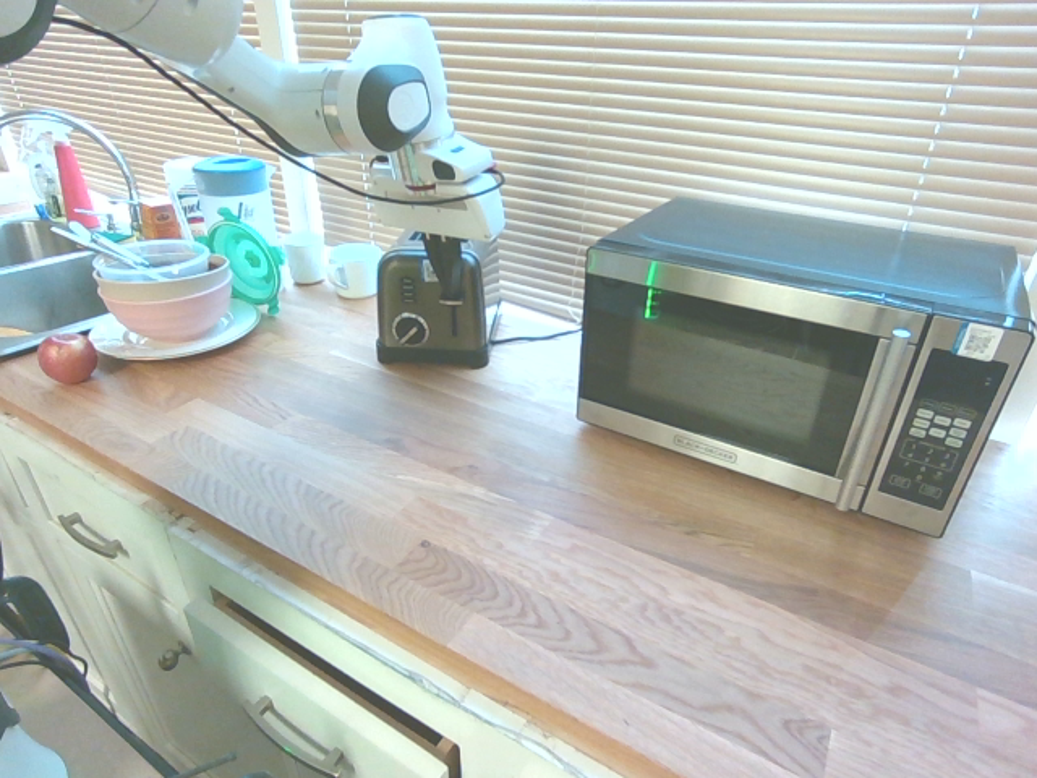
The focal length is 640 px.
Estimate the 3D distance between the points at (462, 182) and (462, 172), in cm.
1.2
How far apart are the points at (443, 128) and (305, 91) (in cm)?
15.8
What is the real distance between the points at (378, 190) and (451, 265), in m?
0.137
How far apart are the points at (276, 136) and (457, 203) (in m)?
0.215
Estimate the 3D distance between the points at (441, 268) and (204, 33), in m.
0.433
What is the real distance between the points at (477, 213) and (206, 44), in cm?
34.4
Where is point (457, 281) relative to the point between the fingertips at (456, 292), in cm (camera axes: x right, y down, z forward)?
0.4, -1.3, -2.1
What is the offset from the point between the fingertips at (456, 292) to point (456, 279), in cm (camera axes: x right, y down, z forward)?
0.3, -1.4, -2.6
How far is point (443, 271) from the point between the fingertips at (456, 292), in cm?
4.0
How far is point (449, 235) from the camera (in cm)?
83.5
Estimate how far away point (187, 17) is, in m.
0.460
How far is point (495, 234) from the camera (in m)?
0.787
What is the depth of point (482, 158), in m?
0.756
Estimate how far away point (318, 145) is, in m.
0.697
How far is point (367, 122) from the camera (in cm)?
64.6
